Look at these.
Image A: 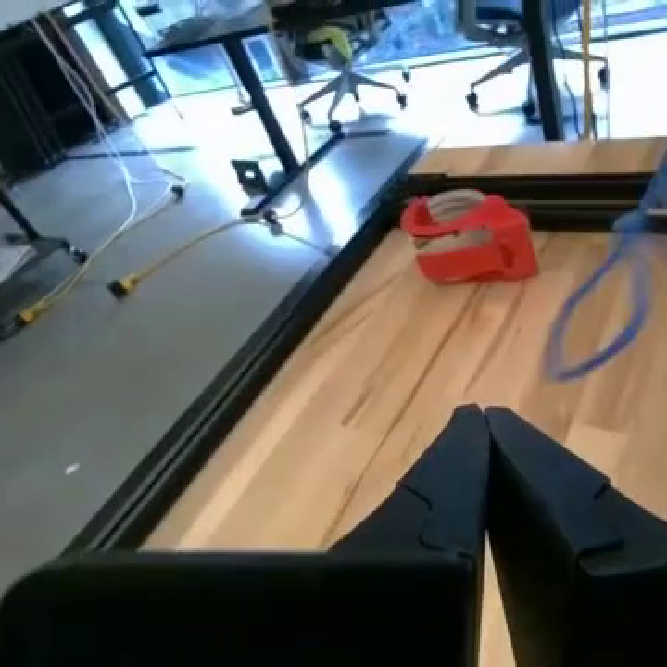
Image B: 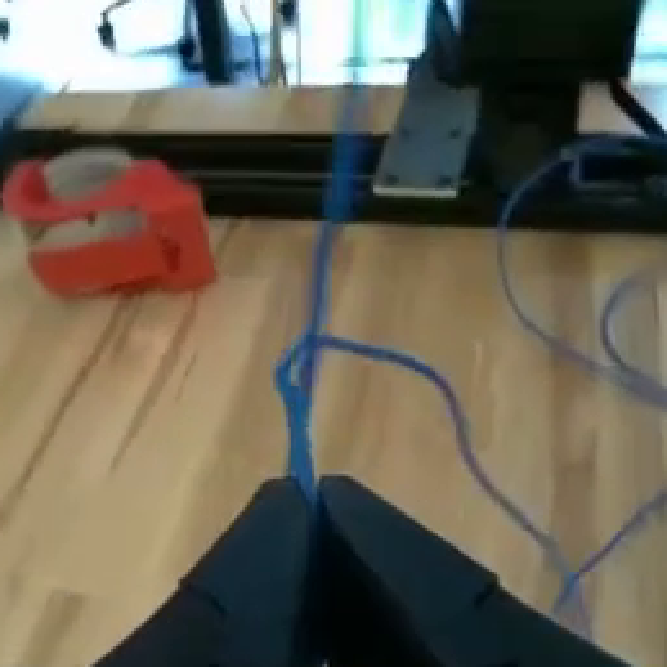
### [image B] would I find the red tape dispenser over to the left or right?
left

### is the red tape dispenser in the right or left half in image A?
right

